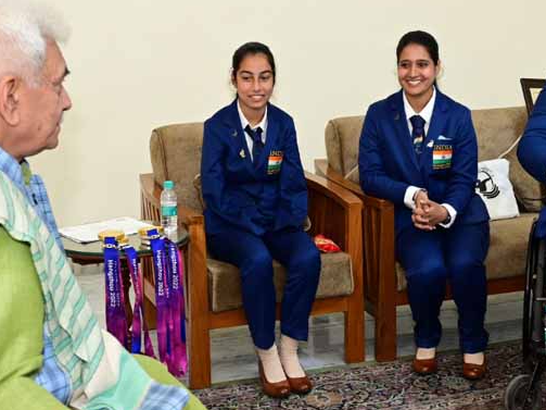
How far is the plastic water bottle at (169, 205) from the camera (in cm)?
338.2
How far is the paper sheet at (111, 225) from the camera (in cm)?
324.2
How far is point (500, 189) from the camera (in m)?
4.004
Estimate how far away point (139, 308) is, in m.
3.154
